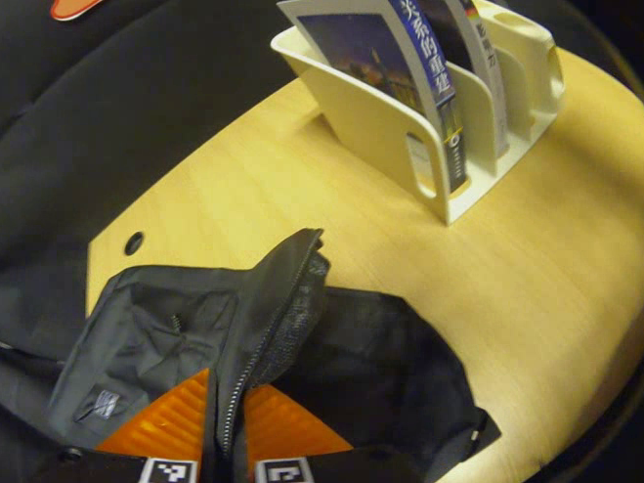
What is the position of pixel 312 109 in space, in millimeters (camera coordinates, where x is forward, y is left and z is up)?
(544, 1, 279)

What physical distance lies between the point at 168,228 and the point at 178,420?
50.4 centimetres

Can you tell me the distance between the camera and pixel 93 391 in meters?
0.247

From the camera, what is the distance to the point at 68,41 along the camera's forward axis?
28.2 cm

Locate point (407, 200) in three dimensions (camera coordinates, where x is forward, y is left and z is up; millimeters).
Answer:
(370, -107, 54)

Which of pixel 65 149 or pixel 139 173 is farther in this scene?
pixel 139 173

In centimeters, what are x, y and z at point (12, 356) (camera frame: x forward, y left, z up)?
(51.2, 86.4, -40.4)

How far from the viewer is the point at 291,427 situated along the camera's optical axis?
0.297 ft

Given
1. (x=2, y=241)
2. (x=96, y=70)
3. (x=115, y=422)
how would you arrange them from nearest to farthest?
(x=115, y=422), (x=96, y=70), (x=2, y=241)

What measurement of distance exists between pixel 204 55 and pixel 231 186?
30.0 centimetres

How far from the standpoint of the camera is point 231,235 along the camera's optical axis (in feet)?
1.471

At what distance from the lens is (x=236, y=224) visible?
1.498 ft

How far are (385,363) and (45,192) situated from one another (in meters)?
0.705

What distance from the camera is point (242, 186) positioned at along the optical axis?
0.503 metres

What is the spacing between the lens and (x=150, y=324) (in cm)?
31.0

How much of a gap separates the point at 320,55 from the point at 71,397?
0.555 meters

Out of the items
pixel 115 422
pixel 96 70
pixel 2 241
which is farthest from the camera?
pixel 2 241

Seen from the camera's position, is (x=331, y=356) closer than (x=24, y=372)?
Yes

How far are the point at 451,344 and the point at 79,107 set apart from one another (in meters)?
0.676

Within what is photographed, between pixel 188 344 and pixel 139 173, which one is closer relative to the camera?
pixel 188 344

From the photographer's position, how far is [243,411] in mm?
98

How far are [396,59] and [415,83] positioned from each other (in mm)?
28

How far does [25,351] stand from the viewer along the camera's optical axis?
2.021 feet
